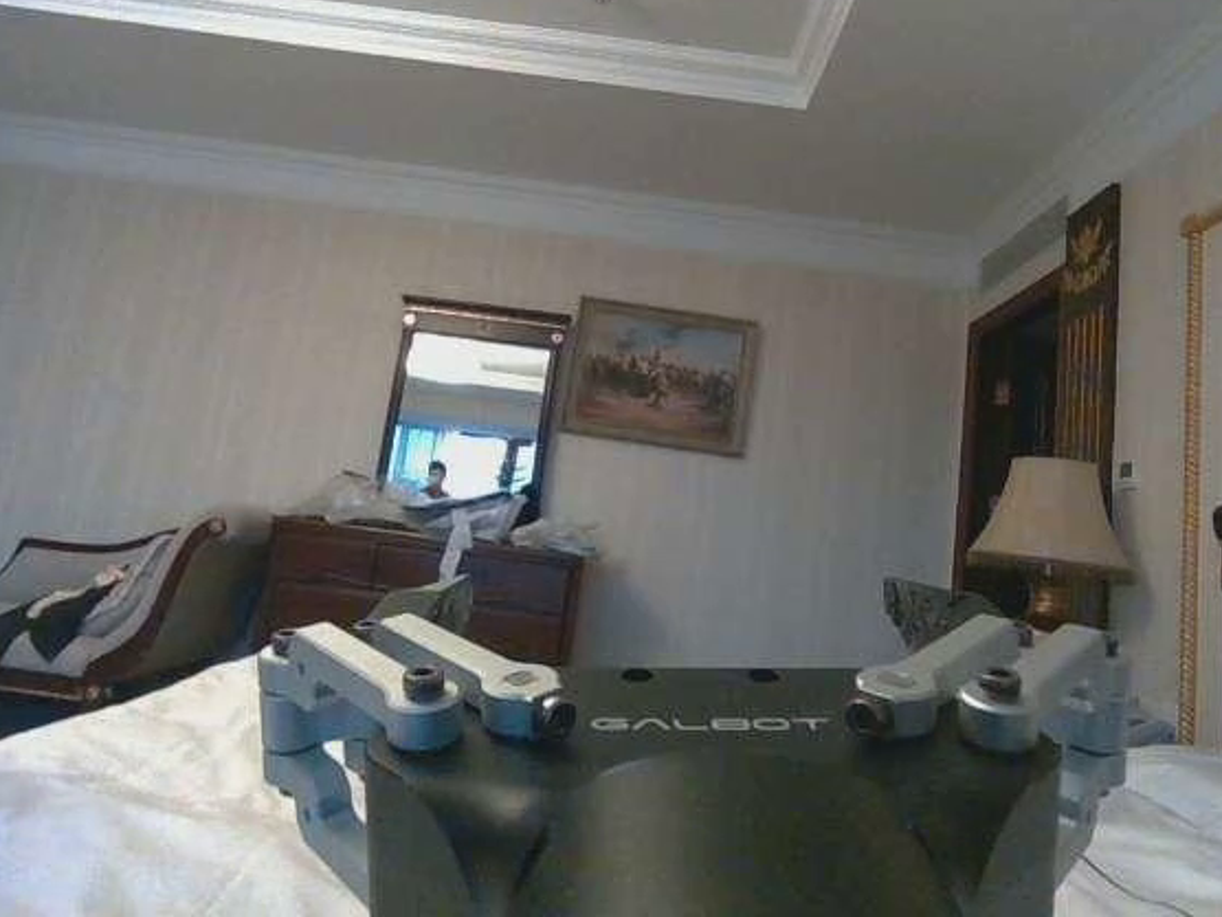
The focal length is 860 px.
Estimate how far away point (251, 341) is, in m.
3.825
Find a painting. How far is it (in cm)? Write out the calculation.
Pixel: (660, 377)
Edges: (571, 363), (749, 390)
Apparent size = sqrt((749 - 571)^2 + (390 - 363)^2) = 180 px
True size ≈ 80.1 cm
Depth = focal length * true size / apparent size = 860 * 80.1 / 180 = 382.7 cm
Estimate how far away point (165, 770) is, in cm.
93.9
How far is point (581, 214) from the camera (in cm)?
396.8
